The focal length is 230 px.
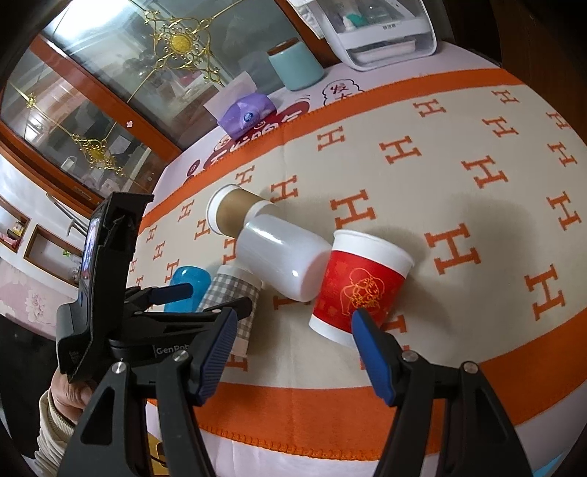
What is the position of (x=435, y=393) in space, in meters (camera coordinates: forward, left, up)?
(0.062, -0.055, -0.055)

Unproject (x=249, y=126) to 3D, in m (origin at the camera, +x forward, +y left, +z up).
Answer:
(0.463, 0.106, 0.298)

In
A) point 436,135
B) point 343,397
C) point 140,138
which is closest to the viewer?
point 343,397

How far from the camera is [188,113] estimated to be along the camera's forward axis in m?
0.616

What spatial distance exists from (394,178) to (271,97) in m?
0.498

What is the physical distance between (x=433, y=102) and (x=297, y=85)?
34.6 cm

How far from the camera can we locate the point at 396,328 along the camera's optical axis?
0.170 m

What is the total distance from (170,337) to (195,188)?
0.452 metres

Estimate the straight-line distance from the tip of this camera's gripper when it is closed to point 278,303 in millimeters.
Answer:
114

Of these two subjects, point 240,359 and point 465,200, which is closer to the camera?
point 465,200

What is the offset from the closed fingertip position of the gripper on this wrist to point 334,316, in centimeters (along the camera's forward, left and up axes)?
(1.9, -2.7, -0.7)

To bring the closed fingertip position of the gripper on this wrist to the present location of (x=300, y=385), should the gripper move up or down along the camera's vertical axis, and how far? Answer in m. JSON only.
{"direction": "down", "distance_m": 0.091}

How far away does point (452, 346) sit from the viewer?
0.137 meters

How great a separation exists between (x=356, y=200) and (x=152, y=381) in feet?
0.807

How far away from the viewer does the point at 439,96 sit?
0.790ft

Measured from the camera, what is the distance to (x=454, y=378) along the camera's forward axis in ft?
0.202

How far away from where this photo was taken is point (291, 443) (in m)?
0.162

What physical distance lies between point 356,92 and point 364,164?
22.3 cm

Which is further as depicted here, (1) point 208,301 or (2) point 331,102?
(2) point 331,102

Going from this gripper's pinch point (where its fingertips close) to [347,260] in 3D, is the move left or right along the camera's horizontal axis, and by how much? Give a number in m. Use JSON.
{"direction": "right", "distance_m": 0.036}

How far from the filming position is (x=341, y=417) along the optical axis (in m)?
0.156

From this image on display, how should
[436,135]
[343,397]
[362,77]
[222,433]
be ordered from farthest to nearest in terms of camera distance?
1. [362,77]
2. [436,135]
3. [222,433]
4. [343,397]

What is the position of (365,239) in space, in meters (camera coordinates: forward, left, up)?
(0.146, -0.048, 0.009)

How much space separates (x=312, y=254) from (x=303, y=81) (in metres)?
0.493

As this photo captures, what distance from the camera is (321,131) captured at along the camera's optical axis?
332mm

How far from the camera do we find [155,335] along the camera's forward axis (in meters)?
0.108

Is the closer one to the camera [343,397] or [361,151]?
[343,397]
